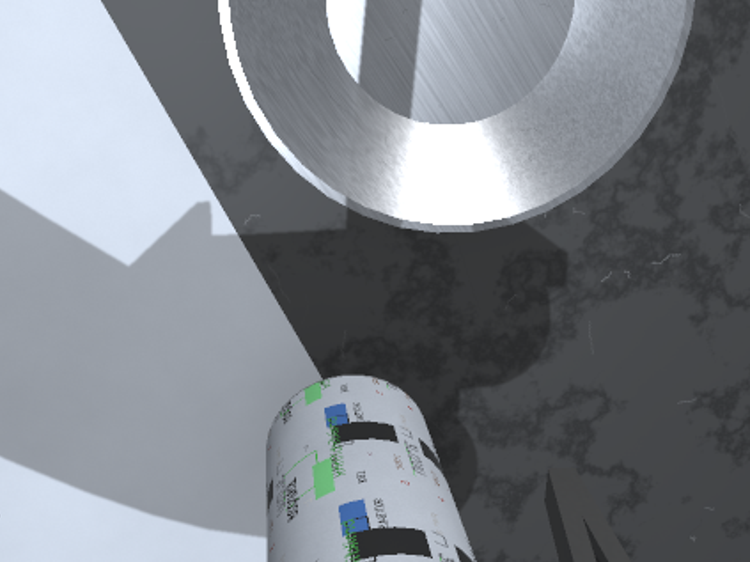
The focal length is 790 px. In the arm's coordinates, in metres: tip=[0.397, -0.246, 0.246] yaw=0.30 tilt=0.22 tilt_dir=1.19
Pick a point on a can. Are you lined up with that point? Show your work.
Can: at (359, 486)
Where the gripper would land: (265, 181)
Error right in the picture: about 0.023 m
Error up in the picture: about -0.079 m
Picture right, in the arm's axes = (cos(yaw), sin(yaw)) = (cos(0.30), sin(0.30)) = (0.955, 0.296)
Picture up, in the arm's axes = (-sin(yaw), cos(yaw)) = (-0.296, 0.955)
Move = error right * picture right + error up * picture up = 0.023 * (0.955, 0.296) + (-0.079) * (-0.296, 0.955) = (0.045, -0.069) m
Goal = tip + move = (0.397, -0.246) + (0.045, -0.069) = (0.442, -0.315) m
Length of the move = sqrt(0.045^2 + (-0.069)^2) = 0.082 m
Lined up (within 0.02 m)? 0.082 >= 0.02, so no
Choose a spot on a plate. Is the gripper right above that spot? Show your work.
Plate: at (454, 41)
Where the gripper would land: (265, 181)
Error right in the picture: about 0.068 m
Error up in the picture: about 0.048 m
Picture right, in the arm's axes = (cos(yaw), sin(yaw)) = (cos(0.30), sin(0.30)) = (0.955, 0.296)
Picture up, in the arm's axes = (-sin(yaw), cos(yaw)) = (-0.296, 0.955)
Move = error right * picture right + error up * picture up = 0.068 * (0.955, 0.296) + 0.048 * (-0.296, 0.955) = (0.051, 0.066) m
Goal = tip + move = (0.397, -0.246) + (0.051, 0.066) = (0.448, -0.180) m
Length of the move = sqrt(0.051^2 + 0.066^2) = 0.083 m
Lined up (within 0.02 m)? 0.083 >= 0.02, so no
